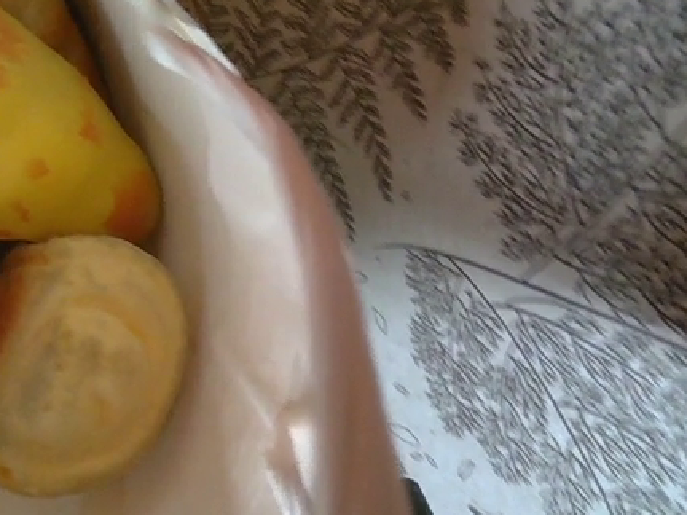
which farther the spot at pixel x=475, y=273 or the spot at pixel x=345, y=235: the spot at pixel x=345, y=235
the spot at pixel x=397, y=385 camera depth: 6 inches
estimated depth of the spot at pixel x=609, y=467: 4 inches
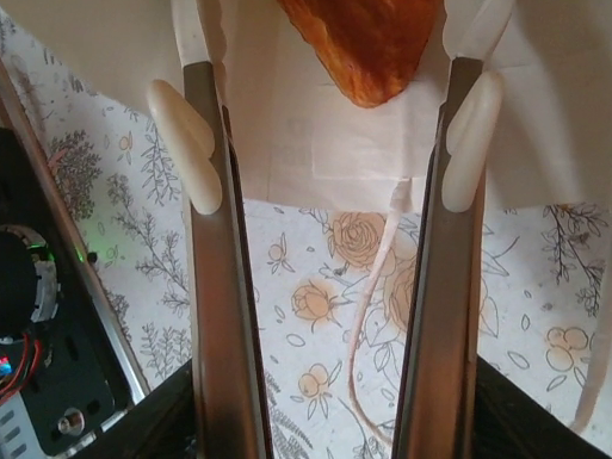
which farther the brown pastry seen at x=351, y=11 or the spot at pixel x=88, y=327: the spot at pixel x=88, y=327
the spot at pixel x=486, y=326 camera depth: 7 inches
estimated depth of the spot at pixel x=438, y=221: 3 inches
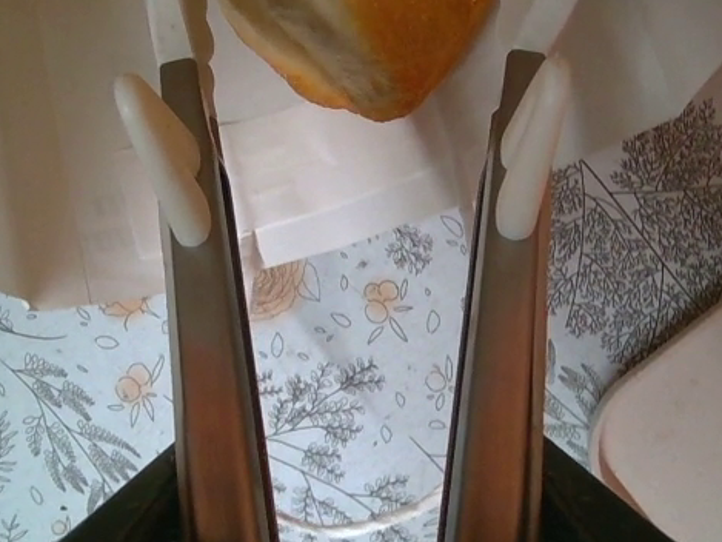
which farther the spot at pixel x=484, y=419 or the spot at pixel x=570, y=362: the spot at pixel x=570, y=362
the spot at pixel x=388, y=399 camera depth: 10 inches
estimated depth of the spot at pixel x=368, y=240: 9 inches
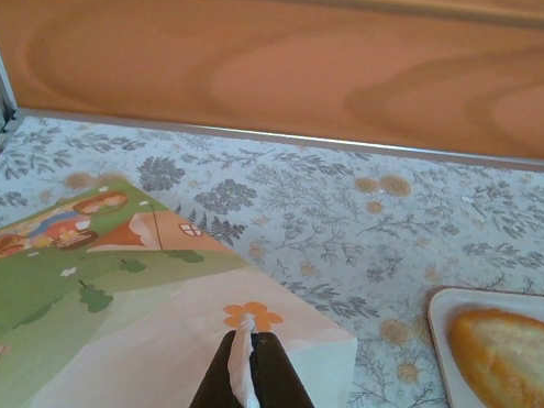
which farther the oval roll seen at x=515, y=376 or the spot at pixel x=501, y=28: the spot at pixel x=501, y=28
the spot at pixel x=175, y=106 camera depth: 24 inches
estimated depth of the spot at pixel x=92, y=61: 22 inches
